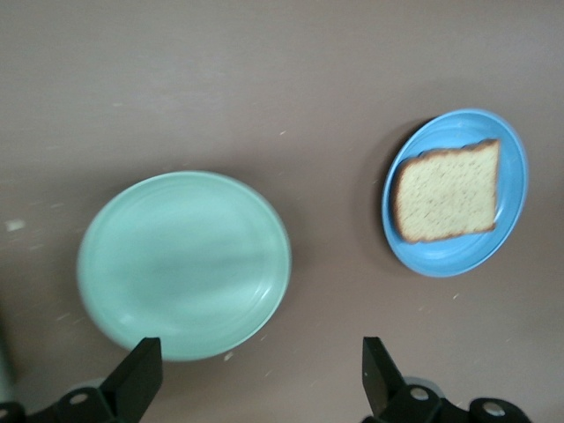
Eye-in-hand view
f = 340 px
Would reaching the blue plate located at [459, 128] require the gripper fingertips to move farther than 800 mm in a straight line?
no
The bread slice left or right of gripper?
right
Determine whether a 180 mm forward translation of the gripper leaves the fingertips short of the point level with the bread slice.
yes
